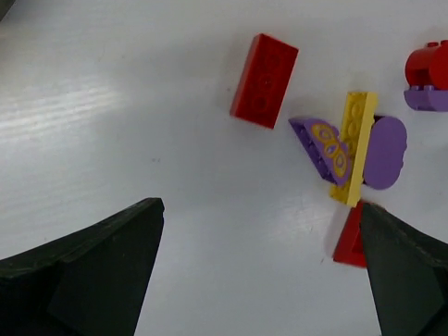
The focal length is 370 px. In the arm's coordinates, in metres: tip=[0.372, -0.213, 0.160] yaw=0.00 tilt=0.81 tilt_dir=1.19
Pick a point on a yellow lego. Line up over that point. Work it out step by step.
Yellow lego: pixel (361, 103)
Spot straight below the gripper: (200, 164)
Gap right in the picture ≈ 0.130 m
Gap up in the picture ≈ 0.048 m
Picture right, in the arm's axes = (cos(yaw), sin(yaw)) = (cos(0.00), sin(0.00)) = (1.000, 0.000)
Picture up, in the arm's axes = (-sin(yaw), cos(yaw)) = (0.000, 1.000)
Move = gap right × picture right + gap up × picture up = 0.130 × (1.000, 0.000) + 0.048 × (0.000, 1.000) = (0.130, 0.048) m
New position = tip + move = (0.372, -0.213) + (0.130, 0.048) = (0.502, -0.165) m
Length of the move = √(0.130² + 0.048²) = 0.139 m
Lined up already (within 0.02 m)? 0.139 ≥ 0.02, so no
